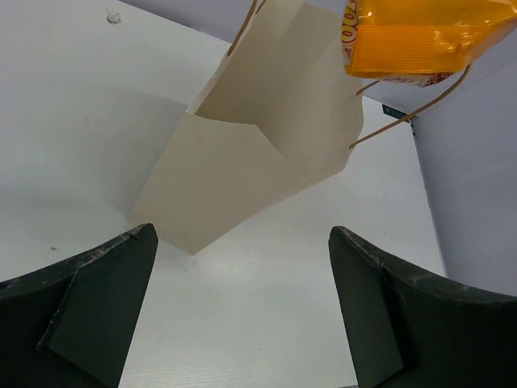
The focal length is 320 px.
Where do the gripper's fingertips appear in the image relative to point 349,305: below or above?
The gripper's fingertips appear above point 349,305 in the image.
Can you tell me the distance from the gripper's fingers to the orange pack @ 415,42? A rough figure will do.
Around 15 cm to the orange pack @ 415,42.
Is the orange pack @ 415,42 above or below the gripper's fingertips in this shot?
The orange pack @ 415,42 appears above the gripper's fingertips in the shot.
